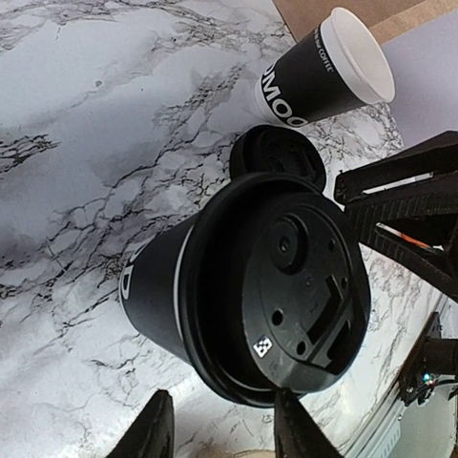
### Is the end effector positioned to the left of the cup?
1) No
2) Yes
2) Yes

### Hey, in this wrist-cam shot, is the black lid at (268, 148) down or up from the cup?
1) up
2) down
2) down

### What's the sideways direction that gets the gripper clear of the black lid?
1) left
2) right
1) left

